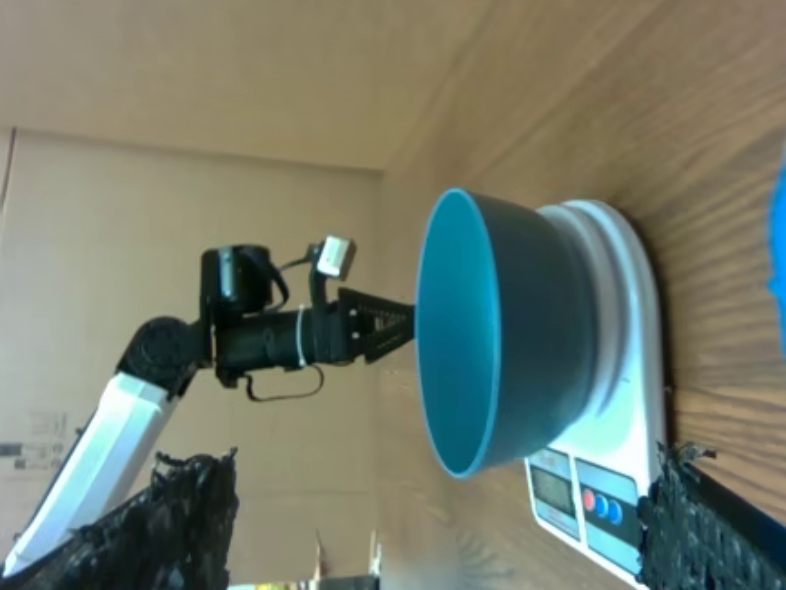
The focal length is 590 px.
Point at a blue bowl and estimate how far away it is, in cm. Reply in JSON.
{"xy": [505, 334], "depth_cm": 26.9}
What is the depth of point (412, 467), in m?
0.81
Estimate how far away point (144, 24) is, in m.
0.67
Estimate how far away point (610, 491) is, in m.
0.33
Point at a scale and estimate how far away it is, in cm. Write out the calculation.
Pixel: (594, 471)
Edge pixels: (589, 556), (609, 207)
Size in the image = √((609 - 589)² + (556 - 207)²) = 350 px
True size ≈ 21.0 cm
Distance from the camera = focal length · true size / size in the image = 590 · 21.0 / 350 = 35.4 cm
